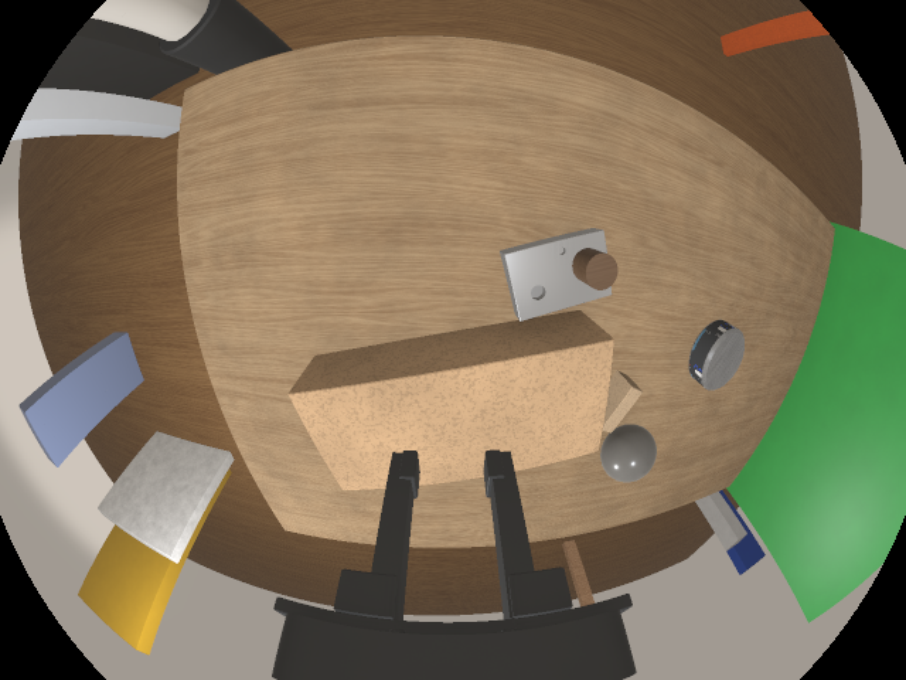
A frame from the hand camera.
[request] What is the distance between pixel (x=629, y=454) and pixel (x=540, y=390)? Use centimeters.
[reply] 16.3
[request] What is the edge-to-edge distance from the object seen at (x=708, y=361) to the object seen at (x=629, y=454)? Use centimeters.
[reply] 8.9
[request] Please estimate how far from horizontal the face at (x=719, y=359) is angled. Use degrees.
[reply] 1
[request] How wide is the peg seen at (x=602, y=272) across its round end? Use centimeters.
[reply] 2.8
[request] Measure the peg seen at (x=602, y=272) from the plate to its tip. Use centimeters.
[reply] 2.5
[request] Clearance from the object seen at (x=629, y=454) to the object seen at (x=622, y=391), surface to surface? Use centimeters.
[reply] 1.9
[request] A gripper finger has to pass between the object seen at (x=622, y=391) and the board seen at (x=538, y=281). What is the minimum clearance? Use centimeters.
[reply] 9.6
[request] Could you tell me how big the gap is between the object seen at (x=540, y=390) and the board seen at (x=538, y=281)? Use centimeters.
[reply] 0.6
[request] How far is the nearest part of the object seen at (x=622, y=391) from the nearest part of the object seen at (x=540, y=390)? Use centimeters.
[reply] 1.6
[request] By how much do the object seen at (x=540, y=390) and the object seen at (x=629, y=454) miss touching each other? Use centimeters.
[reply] 5.1
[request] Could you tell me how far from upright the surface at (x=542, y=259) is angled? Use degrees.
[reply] 90
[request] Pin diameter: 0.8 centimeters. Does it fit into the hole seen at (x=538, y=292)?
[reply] yes
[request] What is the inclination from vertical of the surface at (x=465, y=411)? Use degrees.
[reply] 90
